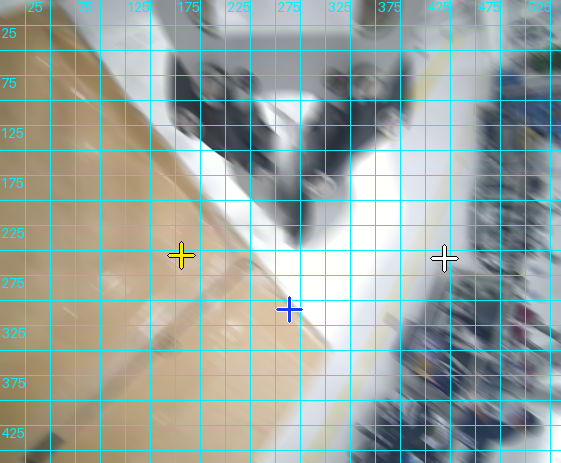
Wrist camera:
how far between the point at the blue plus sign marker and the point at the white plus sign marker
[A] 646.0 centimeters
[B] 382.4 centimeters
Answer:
[B] 382.4 centimeters
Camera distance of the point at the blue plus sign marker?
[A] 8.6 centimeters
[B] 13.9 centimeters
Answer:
[B] 13.9 centimeters
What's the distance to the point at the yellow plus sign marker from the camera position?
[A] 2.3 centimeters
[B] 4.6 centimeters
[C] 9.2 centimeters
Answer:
[C] 9.2 centimeters
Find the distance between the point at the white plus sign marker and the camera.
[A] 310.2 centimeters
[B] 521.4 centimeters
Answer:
[A] 310.2 centimeters
